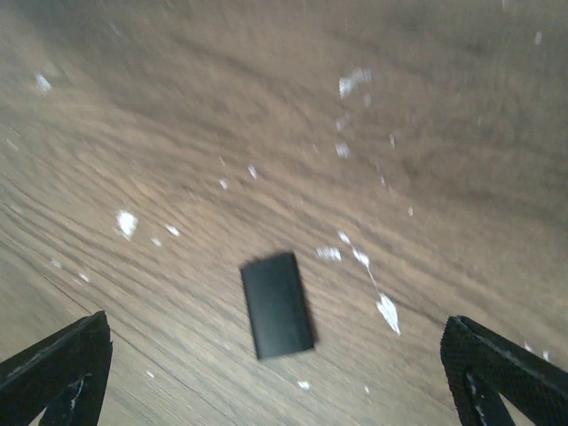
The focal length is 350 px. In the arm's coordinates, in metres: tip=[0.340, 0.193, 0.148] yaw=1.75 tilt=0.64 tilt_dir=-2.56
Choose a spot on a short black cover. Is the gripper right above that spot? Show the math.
Short black cover: pixel (279, 317)
Spot straight below the gripper: (345, 296)
Offset right in the image ≈ -0.042 m
Offset up in the image ≈ -0.014 m
Image right, in the arm's axes = (cos(yaw), sin(yaw)) = (cos(1.75), sin(1.75)) = (-0.178, 0.984)
Image up, in the arm's axes = (-sin(yaw), cos(yaw)) = (-0.984, -0.178)
Move = offset right × image right + offset up × image up = -0.042 × (-0.178, 0.984) + (-0.014) × (-0.984, -0.178) = (0.021, -0.039) m
Target = tip + move = (0.340, 0.193) + (0.021, -0.039) = (0.361, 0.154) m
Length of the move = √(0.021² + (-0.039)²) = 0.044 m
Lined up (within 0.02 m)? 0.044 ≥ 0.02, so no
